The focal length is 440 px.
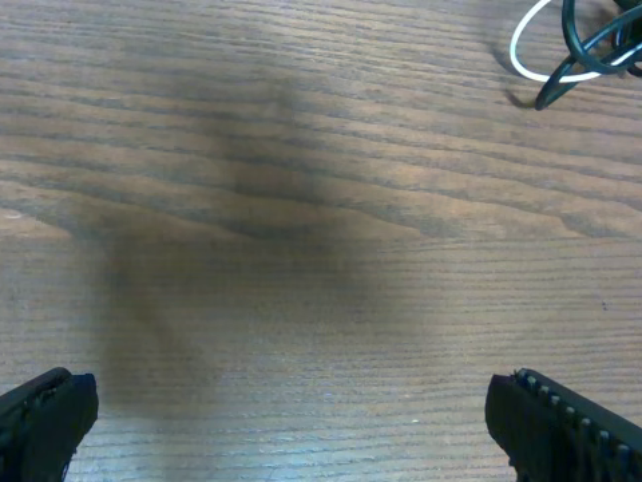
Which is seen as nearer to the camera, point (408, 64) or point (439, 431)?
point (439, 431)

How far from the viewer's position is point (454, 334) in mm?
207

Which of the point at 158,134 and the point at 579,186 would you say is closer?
the point at 158,134

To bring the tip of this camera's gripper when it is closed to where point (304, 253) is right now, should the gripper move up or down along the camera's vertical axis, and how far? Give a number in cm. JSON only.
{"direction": "up", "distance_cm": 2.8}

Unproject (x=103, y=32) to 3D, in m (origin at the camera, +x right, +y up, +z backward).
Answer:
(-0.108, 0.103, -0.207)

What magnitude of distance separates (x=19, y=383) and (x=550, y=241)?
253 millimetres

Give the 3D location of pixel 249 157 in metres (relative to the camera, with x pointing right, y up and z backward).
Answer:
(-0.035, 0.040, -0.207)

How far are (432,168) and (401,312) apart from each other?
77 mm

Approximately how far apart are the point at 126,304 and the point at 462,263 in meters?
0.157

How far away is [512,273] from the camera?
22.1 centimetres

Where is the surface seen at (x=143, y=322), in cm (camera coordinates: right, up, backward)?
(-7.5, -3.4, -17.8)

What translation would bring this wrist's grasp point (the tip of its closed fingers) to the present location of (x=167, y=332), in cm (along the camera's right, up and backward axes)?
(-5.8, -0.5, -8.4)

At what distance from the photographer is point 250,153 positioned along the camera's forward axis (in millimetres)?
207

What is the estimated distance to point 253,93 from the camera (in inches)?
8.50

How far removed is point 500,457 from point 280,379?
105mm

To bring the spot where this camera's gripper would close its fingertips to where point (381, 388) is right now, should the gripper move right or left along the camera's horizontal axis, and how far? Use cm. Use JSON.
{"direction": "right", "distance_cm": 3.3}

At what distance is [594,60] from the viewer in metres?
0.197

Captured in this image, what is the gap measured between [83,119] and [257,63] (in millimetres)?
89

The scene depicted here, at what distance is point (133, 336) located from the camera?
176 mm

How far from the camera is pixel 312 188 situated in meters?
0.210

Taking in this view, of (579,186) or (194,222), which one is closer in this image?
(194,222)

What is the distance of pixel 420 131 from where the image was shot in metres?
0.231

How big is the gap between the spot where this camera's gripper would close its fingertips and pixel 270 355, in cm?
9.4

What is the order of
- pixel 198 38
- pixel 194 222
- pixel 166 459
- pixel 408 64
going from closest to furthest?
pixel 166 459, pixel 194 222, pixel 198 38, pixel 408 64

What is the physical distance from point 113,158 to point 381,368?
0.154 m

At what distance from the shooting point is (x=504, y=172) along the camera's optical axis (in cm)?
23.6

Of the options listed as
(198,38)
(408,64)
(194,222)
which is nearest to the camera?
(194,222)
